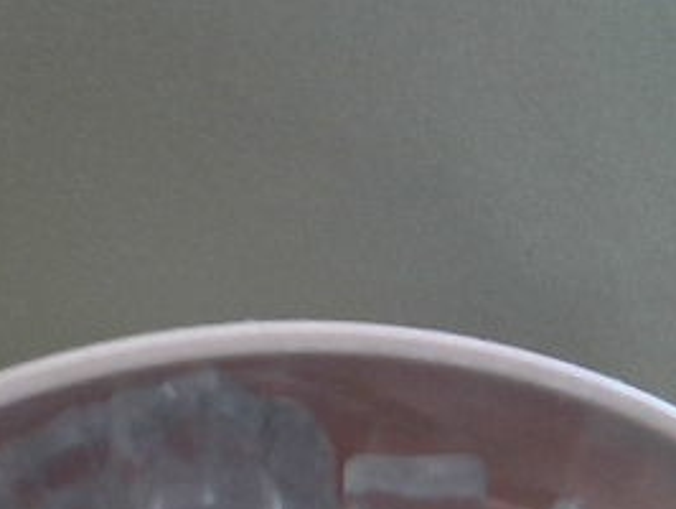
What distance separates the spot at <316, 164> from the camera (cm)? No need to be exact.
23 cm
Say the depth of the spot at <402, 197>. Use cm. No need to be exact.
24 cm
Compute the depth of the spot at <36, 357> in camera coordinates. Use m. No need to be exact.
0.22 m
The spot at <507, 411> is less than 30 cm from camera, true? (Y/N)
Y
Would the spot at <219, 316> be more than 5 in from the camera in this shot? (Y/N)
Y
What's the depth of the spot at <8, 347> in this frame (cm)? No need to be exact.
22 cm
